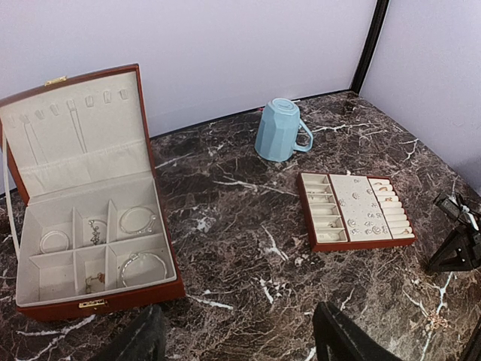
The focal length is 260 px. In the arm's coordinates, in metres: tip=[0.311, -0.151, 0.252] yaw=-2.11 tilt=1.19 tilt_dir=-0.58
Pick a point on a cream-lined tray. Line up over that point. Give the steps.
Cream-lined tray: pixel (353, 212)
Going straight down, the gripper lands: below the picture
Error right in the picture ≈ 0.225 m
Error up in the picture ≈ 0.224 m
Picture right, in the arm's axes = (cos(yaw), sin(yaw)) = (cos(-2.11), sin(-2.11)) = (-0.513, -0.858)
Picture up, in the arm's axes = (-sin(yaw), cos(yaw)) = (0.858, -0.513)
Move = error right × picture right + error up × picture up = 0.225 × (-0.513, -0.858) + 0.224 × (0.858, -0.513) = (0.077, -0.308) m
Goal = tip + move = (0.311, -0.151) + (0.077, -0.308) = (0.388, -0.459) m
Distance to move = √(0.077² + (-0.308)²) = 0.317 m
Lined up already (within 0.02 m)? 0.317 ≥ 0.02, so no
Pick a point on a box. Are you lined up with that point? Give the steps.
Box: pixel (80, 158)
Going straight down, the gripper lands: below the picture
Error right in the picture ≈ -0.220 m
Error up in the picture ≈ 0.238 m
Picture right, in the arm's axes = (cos(yaw), sin(yaw)) = (cos(-2.11), sin(-2.11)) = (-0.513, -0.858)
Picture up, in the arm's axes = (-sin(yaw), cos(yaw)) = (0.858, -0.513)
Move = error right × picture right + error up × picture up = -0.220 × (-0.513, -0.858) + 0.238 × (0.858, -0.513) = (0.317, 0.067) m
Goal = tip + move = (0.311, -0.151) + (0.317, 0.067) = (0.628, -0.084) m
Distance to move = √(0.317² + 0.067²) = 0.324 m
Lined up (within 0.02 m)? 0.324 ≥ 0.02, so no
